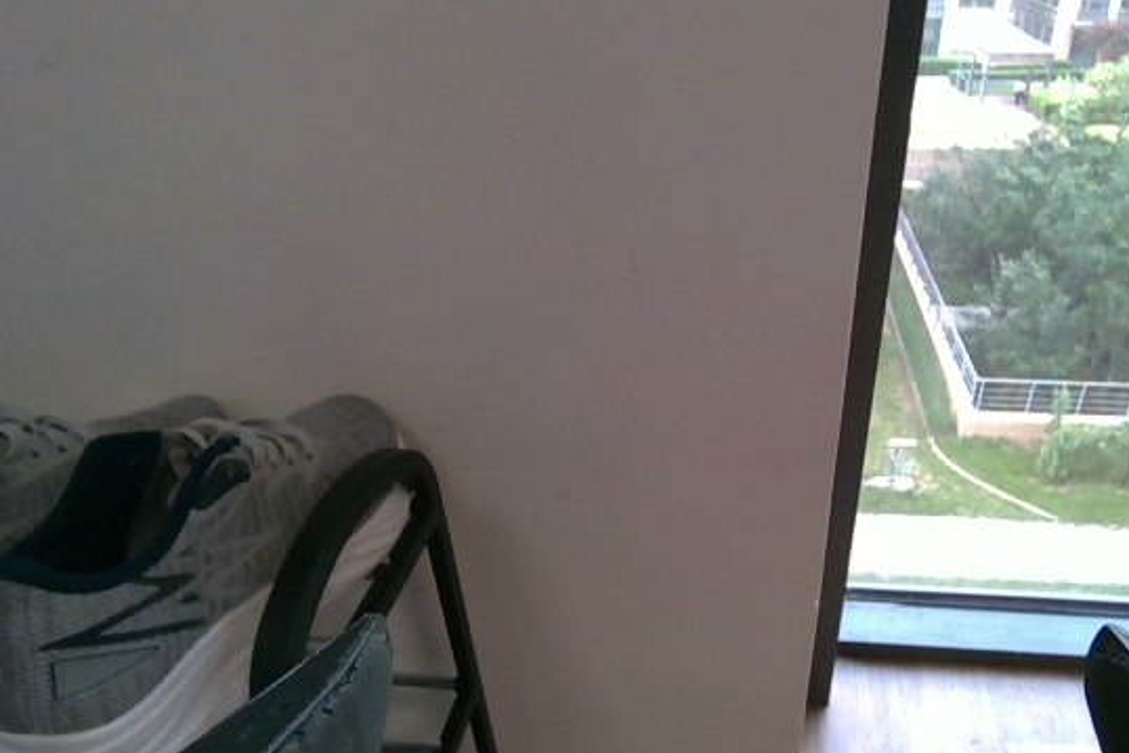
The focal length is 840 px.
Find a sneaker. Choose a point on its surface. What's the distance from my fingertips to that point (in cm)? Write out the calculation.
Where the fingertips would meet: at (737, 646), depth ~ 10.0 cm
Sneaker: at (133, 596), depth ~ 31.5 cm
Forward = object depth - fingertip depth = 31.5 - 10.0 = 21.5 cm
Right of the fingertips ~ -21.3 cm
Down from the fingertips ~ 3.0 cm
Straight-line distance = sqrt(forward**2 + right**2 + down**2) = sqrt(21.5**2 + (-21.3)**2 + 3.0**2) = 30.4 cm
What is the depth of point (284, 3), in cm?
40.5
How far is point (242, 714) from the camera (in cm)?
7.9
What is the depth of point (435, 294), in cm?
47.7
